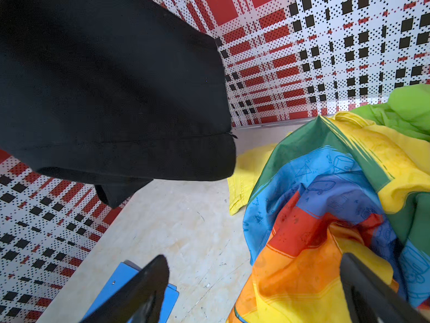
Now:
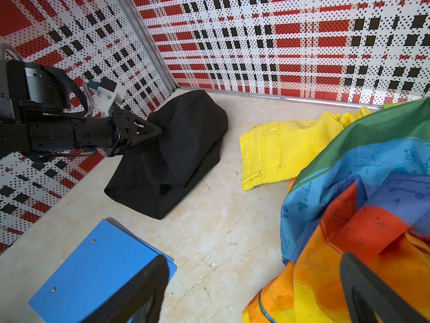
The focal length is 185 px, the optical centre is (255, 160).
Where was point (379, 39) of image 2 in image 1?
[324, 61]
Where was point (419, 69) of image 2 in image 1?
[366, 76]
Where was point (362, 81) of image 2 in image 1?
[324, 96]
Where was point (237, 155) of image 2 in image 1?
[225, 185]
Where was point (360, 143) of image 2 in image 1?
[291, 158]
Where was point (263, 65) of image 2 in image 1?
[240, 102]
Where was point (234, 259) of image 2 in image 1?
[225, 278]
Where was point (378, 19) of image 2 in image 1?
[317, 47]
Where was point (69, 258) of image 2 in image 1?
[95, 301]
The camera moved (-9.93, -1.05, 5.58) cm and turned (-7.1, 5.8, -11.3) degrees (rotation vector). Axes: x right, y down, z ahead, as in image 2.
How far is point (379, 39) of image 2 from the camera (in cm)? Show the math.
In image 1: (324, 61)
Lens distortion: small, but non-square pixels can throw off triangulation
Depth by eye ≈ 42.2 cm
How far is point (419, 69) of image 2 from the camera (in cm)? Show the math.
In image 1: (366, 76)
Lens distortion: small, but non-square pixels can throw off triangulation
Depth by eye ≈ 43.1 cm
